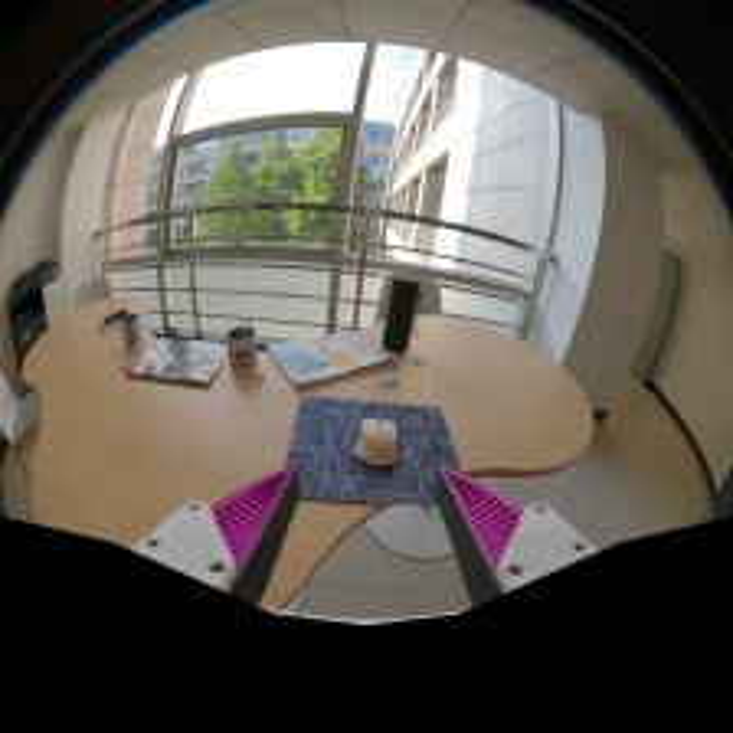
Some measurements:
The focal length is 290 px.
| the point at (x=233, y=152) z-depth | 1.44 m |
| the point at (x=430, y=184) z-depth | 1.89 m |
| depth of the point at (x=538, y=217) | 1.76 m |
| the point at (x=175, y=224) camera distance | 1.71 m |
